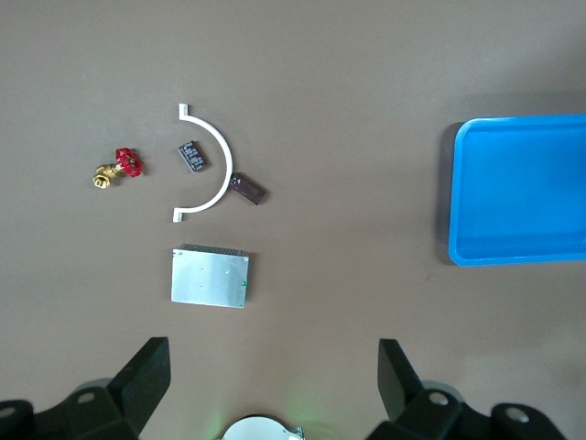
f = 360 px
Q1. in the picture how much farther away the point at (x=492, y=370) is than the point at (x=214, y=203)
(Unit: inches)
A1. Taking the point at (x=214, y=203) as the reference, the point at (x=492, y=370) is farther away by 5.2 inches.

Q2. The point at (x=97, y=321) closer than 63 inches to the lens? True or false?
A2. true

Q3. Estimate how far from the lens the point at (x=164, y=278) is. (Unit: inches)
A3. By my estimate, the point at (x=164, y=278) is 25.9 inches from the camera.

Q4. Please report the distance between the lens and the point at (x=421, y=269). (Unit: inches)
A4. By my estimate, the point at (x=421, y=269) is 26.8 inches from the camera.

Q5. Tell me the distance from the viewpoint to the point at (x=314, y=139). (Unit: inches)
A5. The point at (x=314, y=139) appears at a camera distance of 24.2 inches.

